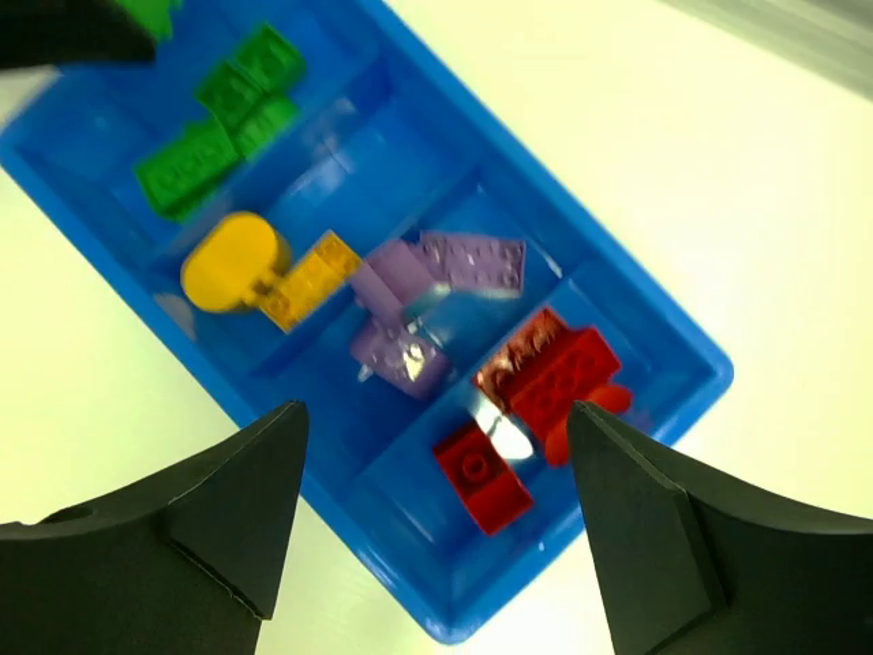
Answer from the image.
**From this view, does the purple lego near [398, 355] appear narrower than 20 millimeters? Reply YES or NO.**
NO

**To place the green lego near [277, 112] at the purple lego near [398, 355], would a person move it down or up in the picture?**
Down

**Looking at the picture, is the green lego near [277, 112] down or up from the purple brick near [396, 276]? Just say which.**
Up

**Up or down: where is the purple lego near [398, 355] in the image relative to the square green brick near [268, 57]?**
Down

